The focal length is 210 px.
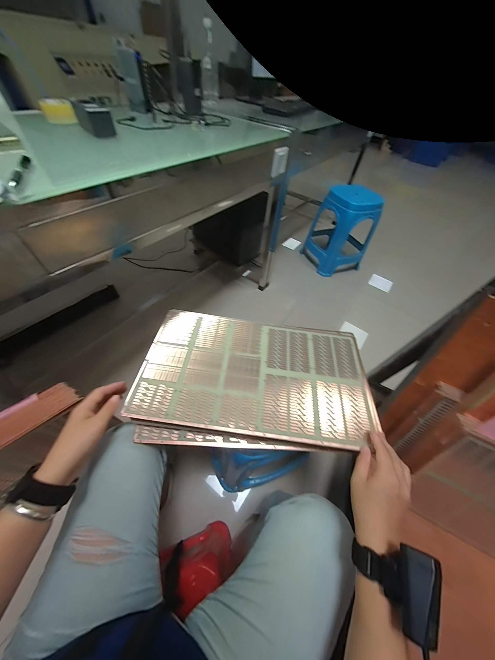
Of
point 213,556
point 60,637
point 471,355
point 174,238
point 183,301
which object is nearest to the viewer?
point 60,637

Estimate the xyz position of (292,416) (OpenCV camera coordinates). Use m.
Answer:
(0.083, 0.157, 0.382)

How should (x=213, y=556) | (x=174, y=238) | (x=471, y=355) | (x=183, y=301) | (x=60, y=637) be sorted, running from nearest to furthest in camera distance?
(x=60, y=637) < (x=471, y=355) < (x=213, y=556) < (x=183, y=301) < (x=174, y=238)

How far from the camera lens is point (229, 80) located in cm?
100.7

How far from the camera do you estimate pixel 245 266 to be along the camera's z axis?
1315mm

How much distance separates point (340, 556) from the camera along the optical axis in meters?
0.312

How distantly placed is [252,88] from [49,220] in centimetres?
132.0

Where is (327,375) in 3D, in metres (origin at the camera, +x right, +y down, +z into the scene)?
(0.168, 0.095, 0.440)

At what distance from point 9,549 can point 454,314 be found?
81.0 centimetres

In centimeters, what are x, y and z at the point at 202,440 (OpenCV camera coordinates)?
(-8.1, 20.0, 38.1)

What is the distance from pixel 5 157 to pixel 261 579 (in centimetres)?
91.2

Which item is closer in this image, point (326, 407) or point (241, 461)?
point (326, 407)

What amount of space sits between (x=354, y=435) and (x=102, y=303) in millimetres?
1282

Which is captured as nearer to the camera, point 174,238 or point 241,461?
point 241,461

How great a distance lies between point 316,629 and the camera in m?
0.280

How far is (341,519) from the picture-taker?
1.121ft

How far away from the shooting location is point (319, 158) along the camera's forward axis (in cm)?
98.8

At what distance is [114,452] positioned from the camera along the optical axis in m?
0.352

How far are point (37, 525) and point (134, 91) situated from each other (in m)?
1.261

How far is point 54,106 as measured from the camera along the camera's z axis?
66.2 centimetres

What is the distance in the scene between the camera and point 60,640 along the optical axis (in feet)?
0.895

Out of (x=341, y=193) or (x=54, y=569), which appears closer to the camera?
(x=54, y=569)

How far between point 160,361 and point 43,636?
0.375m
